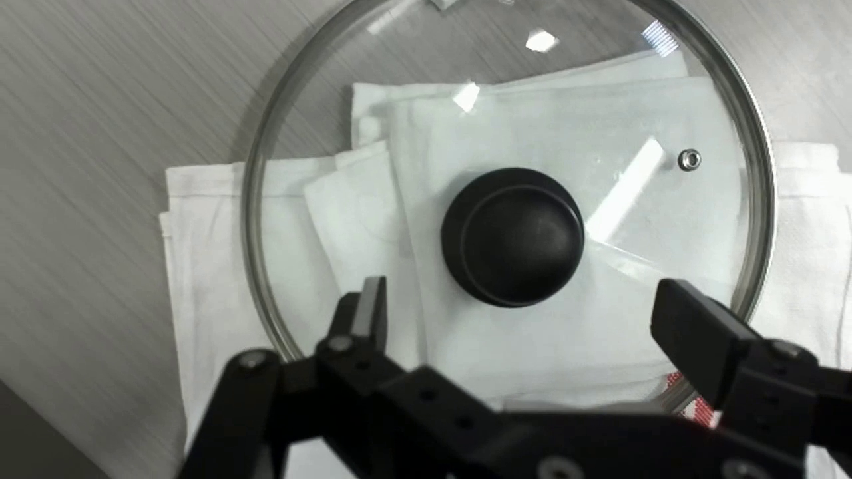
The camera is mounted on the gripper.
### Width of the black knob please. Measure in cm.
about 6.0 cm

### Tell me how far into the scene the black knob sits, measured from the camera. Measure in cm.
about 20.0 cm

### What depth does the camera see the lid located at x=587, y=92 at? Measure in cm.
about 22.6 cm

